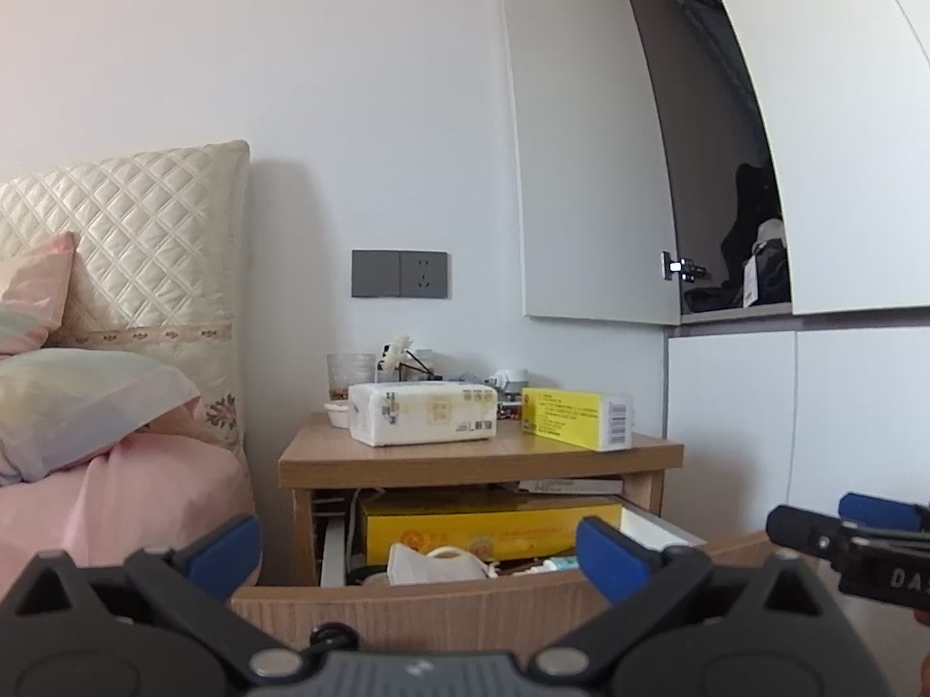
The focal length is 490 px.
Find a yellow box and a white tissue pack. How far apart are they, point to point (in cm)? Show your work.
Yellow box: at (494, 525), depth ≈ 44.8 cm
White tissue pack: at (399, 412), depth ≈ 46.0 cm
Offset in the image plane ≈ 13.9 cm
Depth offset = 46.0 - 44.8 = 1.2 cm
Distance = sqrt(offset in the image plane^2 + depth offset^2) = sqrt(13.9^2 + 1.2^2) = 14.0 cm
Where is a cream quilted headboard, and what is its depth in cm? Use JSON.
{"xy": [158, 222], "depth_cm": 64.3}
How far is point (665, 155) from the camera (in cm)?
86.9
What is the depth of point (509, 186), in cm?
85.6
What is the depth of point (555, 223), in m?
0.853
